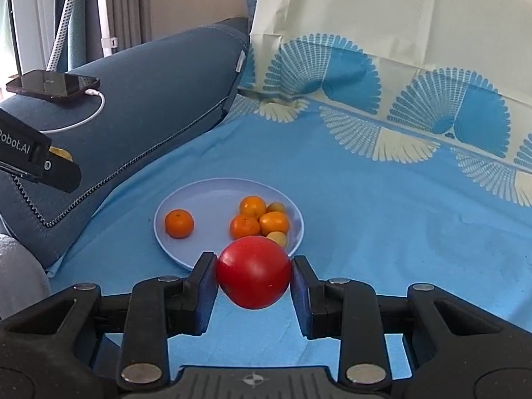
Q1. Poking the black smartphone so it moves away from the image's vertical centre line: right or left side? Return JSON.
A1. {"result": "right"}

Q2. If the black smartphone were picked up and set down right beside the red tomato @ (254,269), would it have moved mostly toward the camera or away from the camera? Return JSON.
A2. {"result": "toward the camera"}

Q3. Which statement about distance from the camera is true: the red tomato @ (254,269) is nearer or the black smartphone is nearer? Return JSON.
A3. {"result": "the red tomato is nearer"}

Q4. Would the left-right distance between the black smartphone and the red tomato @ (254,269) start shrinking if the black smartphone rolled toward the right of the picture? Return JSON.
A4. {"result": "yes"}

